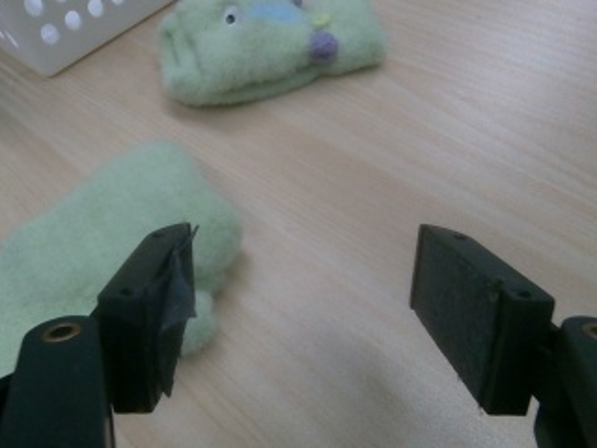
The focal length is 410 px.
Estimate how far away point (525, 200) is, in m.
0.16
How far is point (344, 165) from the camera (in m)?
0.18
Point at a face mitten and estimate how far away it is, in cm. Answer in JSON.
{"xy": [245, 49], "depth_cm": 18.6}
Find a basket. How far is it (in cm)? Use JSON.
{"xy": [47, 32], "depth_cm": 20.9}
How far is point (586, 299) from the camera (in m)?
0.14
